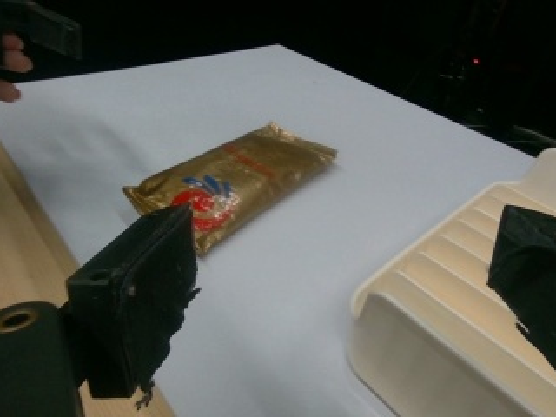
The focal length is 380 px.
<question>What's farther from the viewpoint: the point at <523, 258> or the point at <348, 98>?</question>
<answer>the point at <348, 98></answer>
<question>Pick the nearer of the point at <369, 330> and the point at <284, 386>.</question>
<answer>the point at <369, 330></answer>
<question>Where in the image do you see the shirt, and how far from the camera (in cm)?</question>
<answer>No shirt in view, so I can't say.</answer>
